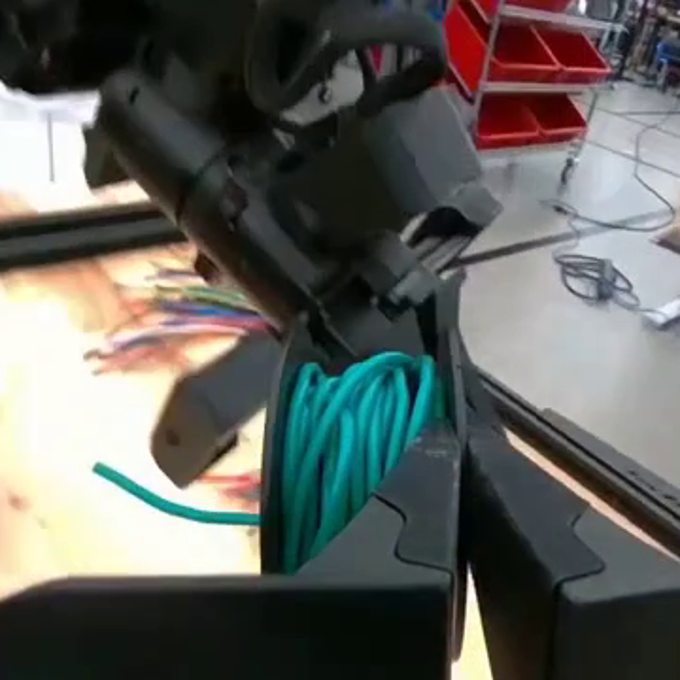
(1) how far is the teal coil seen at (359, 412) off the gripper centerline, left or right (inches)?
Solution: For the teal coil seen at (359, 412): 0.7 inches to the left.
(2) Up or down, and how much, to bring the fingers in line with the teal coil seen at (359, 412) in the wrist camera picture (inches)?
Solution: 0.2 inches up in the tool frame.
